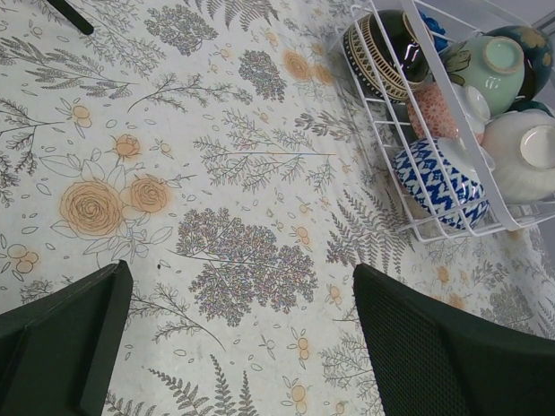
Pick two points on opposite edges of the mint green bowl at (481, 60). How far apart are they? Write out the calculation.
Actual size: about 9.9 cm
Opposite edges: (461, 42), (518, 91)
Apparent size = sqrt((518 - 461)^2 + (91 - 42)^2) = 75 px
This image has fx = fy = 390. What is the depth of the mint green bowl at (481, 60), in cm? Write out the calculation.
Distance from the camera = focal length * actual size / apparent size = 390 * 9.9 / 75 = 51.5 cm
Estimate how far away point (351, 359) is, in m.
0.33
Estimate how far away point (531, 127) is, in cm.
45.3
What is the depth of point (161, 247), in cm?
26.7
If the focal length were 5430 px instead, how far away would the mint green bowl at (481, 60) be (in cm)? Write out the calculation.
Distance from the camera = focal length * actual size / apparent size = 5430 * 9.9 / 75 = 716.8 cm
